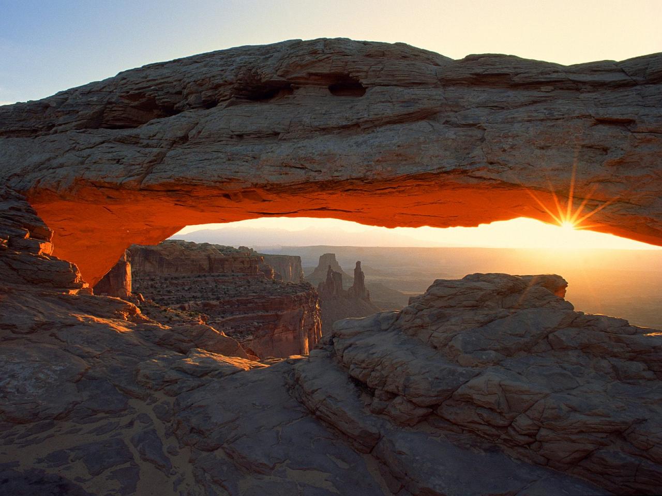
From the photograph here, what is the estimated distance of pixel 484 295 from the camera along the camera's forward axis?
27.1 feet

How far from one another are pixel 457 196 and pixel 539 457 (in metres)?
6.66

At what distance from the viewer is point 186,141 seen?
464 inches

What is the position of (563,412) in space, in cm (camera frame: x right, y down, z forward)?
(363, 257, 598)

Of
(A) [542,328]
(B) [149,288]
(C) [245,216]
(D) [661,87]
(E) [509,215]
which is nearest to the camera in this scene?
(A) [542,328]

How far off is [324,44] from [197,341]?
9704 millimetres

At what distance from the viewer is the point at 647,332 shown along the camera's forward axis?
24.6 feet

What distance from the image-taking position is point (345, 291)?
2490 inches

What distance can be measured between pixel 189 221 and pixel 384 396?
38.5ft

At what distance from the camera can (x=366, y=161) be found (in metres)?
10.1

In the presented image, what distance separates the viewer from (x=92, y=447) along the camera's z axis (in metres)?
7.16

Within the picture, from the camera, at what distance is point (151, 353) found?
400 inches

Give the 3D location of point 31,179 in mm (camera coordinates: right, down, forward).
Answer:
(-9408, -2151, 12031)

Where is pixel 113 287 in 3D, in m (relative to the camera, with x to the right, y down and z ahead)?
(-13.42, 2.44, 23.59)

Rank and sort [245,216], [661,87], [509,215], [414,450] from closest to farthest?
[414,450] < [661,87] < [509,215] < [245,216]

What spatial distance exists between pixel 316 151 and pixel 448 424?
7.33 meters

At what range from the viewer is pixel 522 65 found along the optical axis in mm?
10320

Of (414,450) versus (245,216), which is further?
(245,216)

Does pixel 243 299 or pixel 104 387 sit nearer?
pixel 104 387

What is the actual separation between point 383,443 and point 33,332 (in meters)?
8.65

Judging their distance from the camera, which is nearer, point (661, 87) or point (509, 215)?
point (661, 87)

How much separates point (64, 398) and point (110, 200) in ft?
21.7

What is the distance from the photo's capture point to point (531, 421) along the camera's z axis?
240 inches
